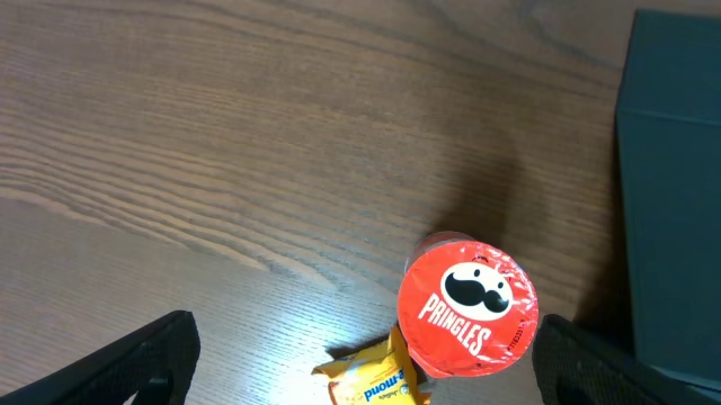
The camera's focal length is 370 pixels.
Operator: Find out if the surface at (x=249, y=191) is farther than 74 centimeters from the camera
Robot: No
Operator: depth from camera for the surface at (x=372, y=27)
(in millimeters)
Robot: 302 millimeters
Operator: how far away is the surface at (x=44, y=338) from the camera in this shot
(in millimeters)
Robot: 336 millimeters
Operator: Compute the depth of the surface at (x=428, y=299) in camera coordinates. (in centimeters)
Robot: 19.1 centimeters
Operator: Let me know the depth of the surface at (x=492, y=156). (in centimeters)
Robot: 28.4 centimeters
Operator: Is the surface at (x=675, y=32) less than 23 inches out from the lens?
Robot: Yes
